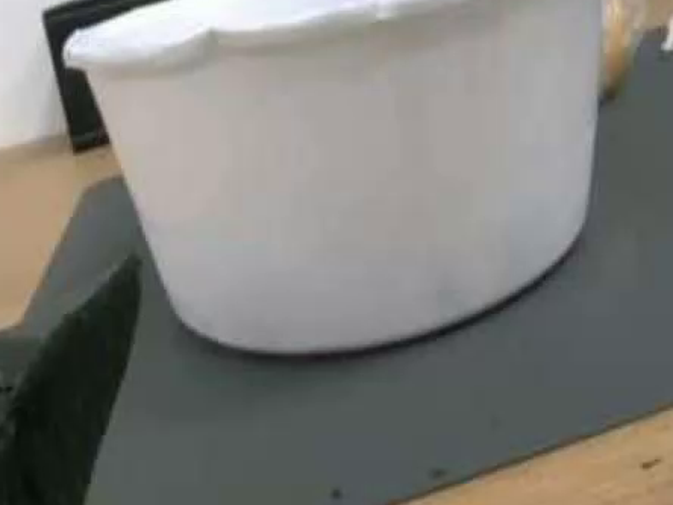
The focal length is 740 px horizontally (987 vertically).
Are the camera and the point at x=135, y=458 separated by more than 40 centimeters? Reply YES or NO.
NO
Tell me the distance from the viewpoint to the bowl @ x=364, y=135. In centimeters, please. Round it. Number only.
23
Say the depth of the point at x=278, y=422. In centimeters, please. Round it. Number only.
25
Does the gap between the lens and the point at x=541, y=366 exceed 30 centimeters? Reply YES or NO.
NO
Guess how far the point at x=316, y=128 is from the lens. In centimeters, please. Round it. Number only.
22
